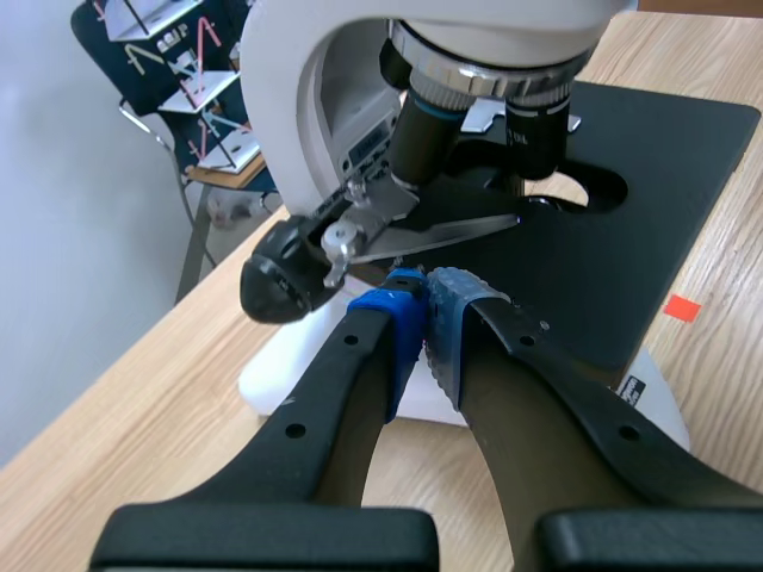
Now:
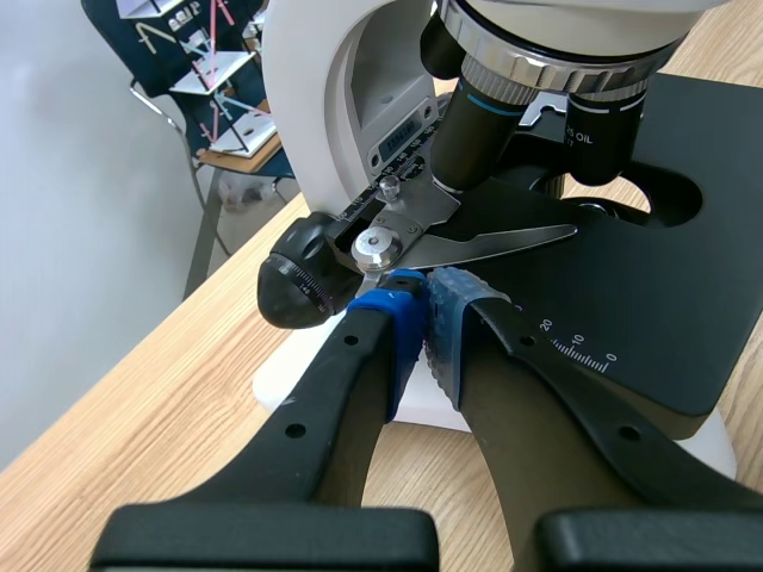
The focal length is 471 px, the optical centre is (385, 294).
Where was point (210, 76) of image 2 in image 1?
[198, 95]
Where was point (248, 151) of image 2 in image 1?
[236, 168]
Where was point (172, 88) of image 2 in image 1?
[160, 107]
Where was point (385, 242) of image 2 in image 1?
[351, 234]
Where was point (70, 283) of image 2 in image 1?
[59, 299]
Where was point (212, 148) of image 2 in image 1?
[200, 165]
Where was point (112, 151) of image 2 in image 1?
[101, 170]
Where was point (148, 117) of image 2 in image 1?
[137, 136]
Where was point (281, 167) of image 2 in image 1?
[268, 182]
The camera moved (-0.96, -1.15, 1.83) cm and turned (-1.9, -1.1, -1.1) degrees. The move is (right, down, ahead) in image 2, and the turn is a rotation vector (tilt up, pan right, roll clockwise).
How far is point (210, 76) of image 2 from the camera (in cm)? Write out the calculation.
In image 1: (198, 95)
Lens distortion: small
With the camera's turn undone = (198, 95) rotated by (1.9, 1.1, 1.1) degrees = (210, 74)
Parallax in y = 74 - 76 = -2 px, too small to triangulate
Estimated depth ~ 101.2 cm
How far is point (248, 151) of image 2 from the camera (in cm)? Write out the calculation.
In image 1: (236, 168)
Lens distortion: small
With the camera's turn undone = (236, 168) rotated by (1.9, 1.1, 1.1) degrees = (247, 149)
Parallax in y = 149 - 151 = -2 px, too small to triangulate
Estimated depth ~ 110.0 cm
